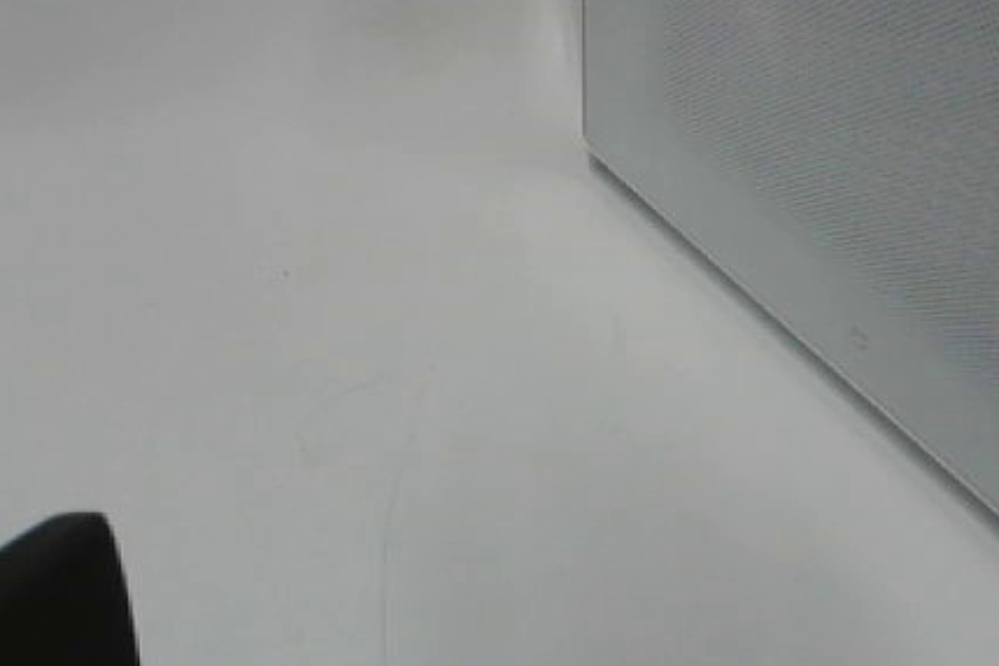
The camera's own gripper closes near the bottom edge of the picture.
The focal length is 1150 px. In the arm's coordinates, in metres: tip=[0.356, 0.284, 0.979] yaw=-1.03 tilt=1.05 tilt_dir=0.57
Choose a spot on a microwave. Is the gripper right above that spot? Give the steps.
Microwave: at (979, 98)
Where the gripper would land: below the picture
Gap right in the picture ≈ 0.110 m
Gap up in the picture ≈ 0.213 m
Picture right, in the arm's axes = (cos(yaw), sin(yaw)) = (cos(-1.03), sin(-1.03)) = (0.515, -0.857)
Picture up, in the arm's axes = (-sin(yaw), cos(yaw)) = (0.857, 0.515)
Move = gap right · picture right + gap up · picture up = 0.110 · (0.515, -0.857) + 0.213 · (0.857, 0.515) = (0.239, 0.015) m
Goal = tip + move = (0.356, 0.284) + (0.239, 0.015) = (0.595, 0.299) m
Length of the move = √(0.239² + 0.015²) = 0.239 m
Lined up (within 0.02 m)? 0.239 ≥ 0.02, so no
